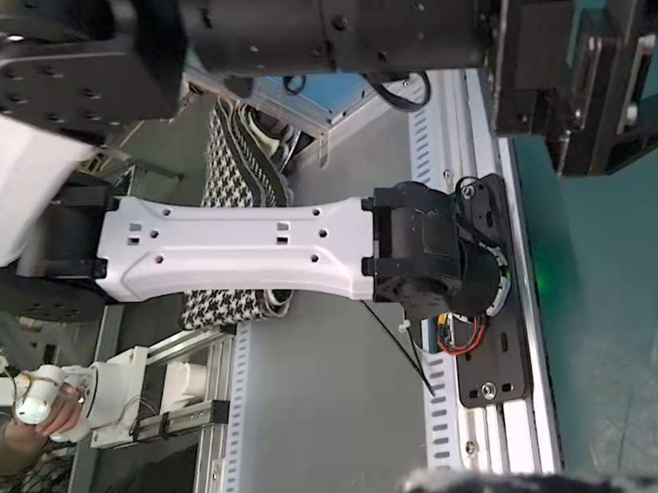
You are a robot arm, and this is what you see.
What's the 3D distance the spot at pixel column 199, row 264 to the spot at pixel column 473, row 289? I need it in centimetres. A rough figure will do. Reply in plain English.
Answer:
Estimated: 21 cm.
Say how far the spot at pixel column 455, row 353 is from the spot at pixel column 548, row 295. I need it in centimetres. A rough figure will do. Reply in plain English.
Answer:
Estimated: 10 cm.
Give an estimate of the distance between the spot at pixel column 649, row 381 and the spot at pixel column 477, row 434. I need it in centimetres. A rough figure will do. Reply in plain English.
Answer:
I'd say 16 cm.
